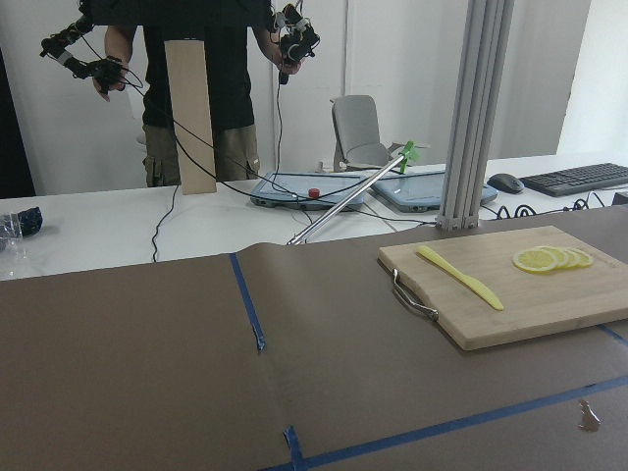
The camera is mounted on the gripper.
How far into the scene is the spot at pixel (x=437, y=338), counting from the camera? Somewhere near 52.5 cm.
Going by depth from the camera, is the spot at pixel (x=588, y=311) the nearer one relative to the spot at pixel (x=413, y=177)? yep
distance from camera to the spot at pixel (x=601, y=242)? 76.3 cm, roughly.
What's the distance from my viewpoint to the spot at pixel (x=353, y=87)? Maybe 264.2 cm.
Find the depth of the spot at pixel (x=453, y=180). Roughly 75.5 cm from the viewpoint.
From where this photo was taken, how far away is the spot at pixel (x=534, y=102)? Looks like 248.2 cm.
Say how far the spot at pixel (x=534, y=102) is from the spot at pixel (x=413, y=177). About 155.6 cm.
